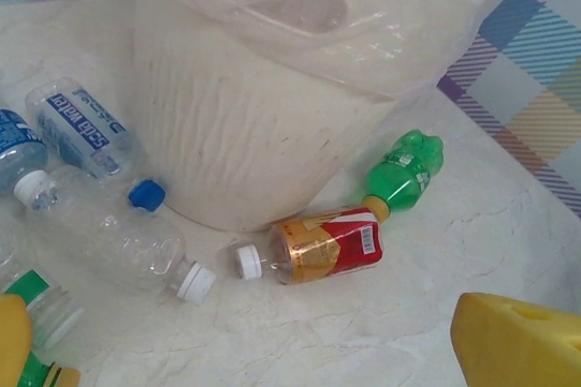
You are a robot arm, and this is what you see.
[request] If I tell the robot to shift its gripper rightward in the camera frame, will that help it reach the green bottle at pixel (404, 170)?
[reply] yes
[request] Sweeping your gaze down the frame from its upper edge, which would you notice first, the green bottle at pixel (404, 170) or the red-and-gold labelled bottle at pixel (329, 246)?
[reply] the green bottle
